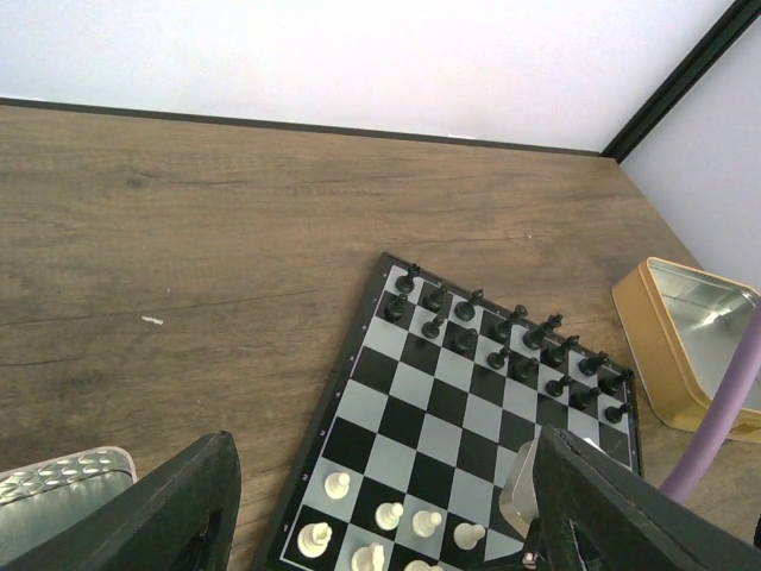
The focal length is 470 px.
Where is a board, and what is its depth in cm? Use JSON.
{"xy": [426, 427], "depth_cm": 34.9}
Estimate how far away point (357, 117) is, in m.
0.594
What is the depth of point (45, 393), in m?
0.288
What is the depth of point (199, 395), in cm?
32.1
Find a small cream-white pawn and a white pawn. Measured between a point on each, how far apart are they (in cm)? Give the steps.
Small cream-white pawn: pixel (313, 538), depth ≈ 26.8 cm
White pawn: pixel (469, 534), depth ≈ 30.5 cm
Difference across the image ≈ 9.9 cm
Depth difference = 30.5 - 26.8 = 3.7 cm
Total distance = sqrt(difference across the image^2 + depth difference^2) = sqrt(9.9^2 + 3.7^2) = 10.6 cm
